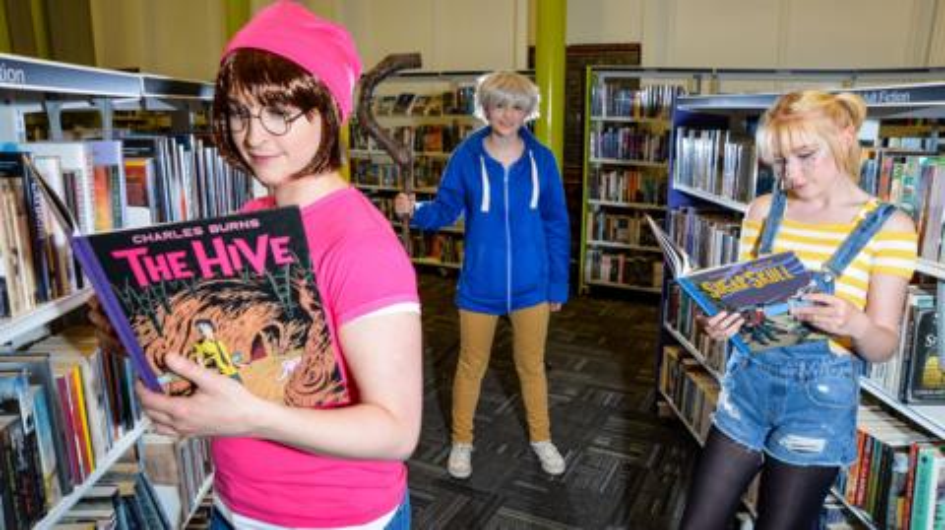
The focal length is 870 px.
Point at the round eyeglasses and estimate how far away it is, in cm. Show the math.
Pixel: (264, 117)
Edges: (227, 119), (304, 115)
Apparent size = √((304 - 227)² + (119 - 115)²) = 77 px
Physical size ≈ 13.1 cm
Depth = focal length · physical size / apparent size = 870 · 13.1 / 77 = 148.0 cm
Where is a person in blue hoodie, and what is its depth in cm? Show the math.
Pixel: (504, 253)
Edges: (469, 473), (501, 71)
Apparent size = √((501 - 469)² + (473 - 71)²) = 403 px
Physical size ≈ 152.0 cm
Depth = focal length · physical size / apparent size = 870 · 152.0 / 403 = 328.1 cm
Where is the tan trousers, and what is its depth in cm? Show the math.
Pixel: (524, 367)
Edges: (471, 442), (514, 312)
Apparent size = √((514 - 471)² + (442 - 312)²) = 137 px
Physical size ≈ 53.2 cm
Depth = focal length · physical size / apparent size = 870 · 53.2 / 137 = 337.8 cm
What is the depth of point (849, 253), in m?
2.06
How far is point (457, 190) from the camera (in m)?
3.34
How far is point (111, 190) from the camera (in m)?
2.34
